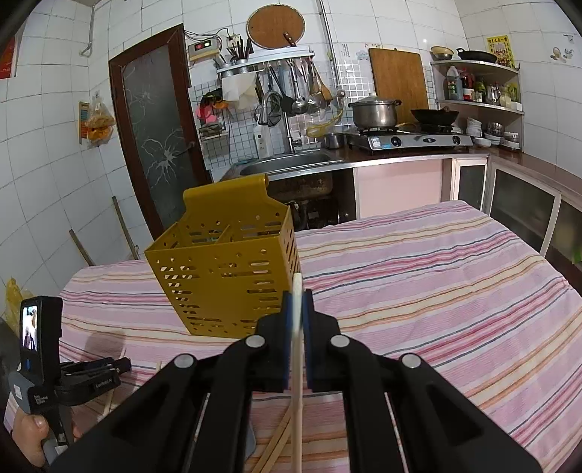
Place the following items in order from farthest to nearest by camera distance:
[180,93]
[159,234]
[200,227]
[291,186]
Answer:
1. [159,234]
2. [180,93]
3. [291,186]
4. [200,227]

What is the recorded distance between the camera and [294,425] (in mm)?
87

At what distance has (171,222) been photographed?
5.388 feet

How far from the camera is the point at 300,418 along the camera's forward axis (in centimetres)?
9.0

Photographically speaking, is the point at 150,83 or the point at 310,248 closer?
the point at 310,248

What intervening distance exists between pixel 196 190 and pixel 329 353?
0.24 m

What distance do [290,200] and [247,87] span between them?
2.405 ft

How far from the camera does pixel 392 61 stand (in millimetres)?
1148

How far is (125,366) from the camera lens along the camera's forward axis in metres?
0.20

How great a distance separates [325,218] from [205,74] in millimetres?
1229

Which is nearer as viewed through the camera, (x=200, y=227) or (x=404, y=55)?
(x=200, y=227)

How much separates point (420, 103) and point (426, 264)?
159.6cm

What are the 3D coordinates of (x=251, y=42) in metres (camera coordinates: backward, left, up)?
(-1.065, 0.258, 1.226)

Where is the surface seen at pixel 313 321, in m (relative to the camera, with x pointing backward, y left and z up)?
(-0.093, -0.009, -0.036)

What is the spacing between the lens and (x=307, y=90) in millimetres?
1207

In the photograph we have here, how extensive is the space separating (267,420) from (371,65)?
1.76m

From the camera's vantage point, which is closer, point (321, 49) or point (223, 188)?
point (223, 188)

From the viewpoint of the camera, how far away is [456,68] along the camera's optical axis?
40.00 inches

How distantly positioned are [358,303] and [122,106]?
190.2cm

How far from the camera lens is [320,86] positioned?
3.940ft

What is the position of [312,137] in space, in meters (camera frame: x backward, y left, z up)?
(-1.362, -0.132, 0.620)

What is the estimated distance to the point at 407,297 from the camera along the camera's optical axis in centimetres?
25.3

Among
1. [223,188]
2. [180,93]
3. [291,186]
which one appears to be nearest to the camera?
[223,188]
